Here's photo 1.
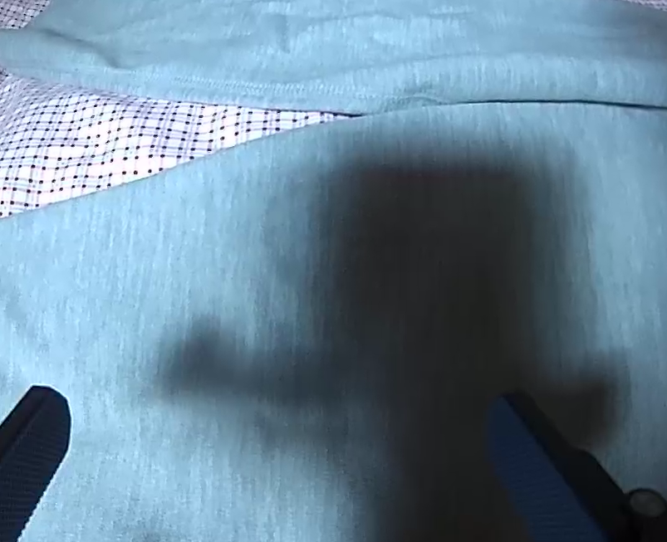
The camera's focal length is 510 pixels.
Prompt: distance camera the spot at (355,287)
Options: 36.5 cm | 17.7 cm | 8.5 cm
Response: 17.7 cm

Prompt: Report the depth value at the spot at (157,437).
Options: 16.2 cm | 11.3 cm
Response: 16.2 cm

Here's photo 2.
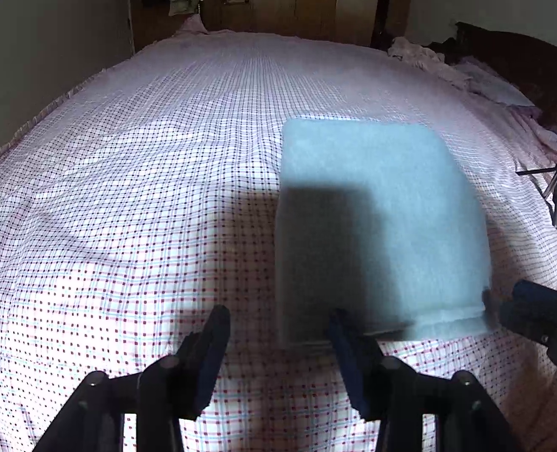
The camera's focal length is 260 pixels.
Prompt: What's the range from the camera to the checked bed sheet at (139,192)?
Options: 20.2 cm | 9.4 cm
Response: 20.2 cm

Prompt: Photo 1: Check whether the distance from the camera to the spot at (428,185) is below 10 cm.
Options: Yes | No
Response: No

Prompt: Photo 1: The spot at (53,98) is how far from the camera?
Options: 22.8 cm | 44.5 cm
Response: 22.8 cm

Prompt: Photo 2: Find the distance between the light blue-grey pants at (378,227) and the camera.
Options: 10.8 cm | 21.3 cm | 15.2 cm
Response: 15.2 cm

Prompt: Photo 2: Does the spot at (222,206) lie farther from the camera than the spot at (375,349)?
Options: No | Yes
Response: Yes

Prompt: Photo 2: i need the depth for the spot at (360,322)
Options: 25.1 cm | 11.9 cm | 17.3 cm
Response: 11.9 cm

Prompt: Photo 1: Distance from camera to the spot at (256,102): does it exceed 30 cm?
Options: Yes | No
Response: No

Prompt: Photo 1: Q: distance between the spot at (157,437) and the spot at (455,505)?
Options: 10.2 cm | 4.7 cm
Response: 10.2 cm

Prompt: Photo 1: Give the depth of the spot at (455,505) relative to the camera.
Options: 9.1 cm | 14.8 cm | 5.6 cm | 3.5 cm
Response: 14.8 cm

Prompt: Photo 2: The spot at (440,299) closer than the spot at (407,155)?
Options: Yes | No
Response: Yes

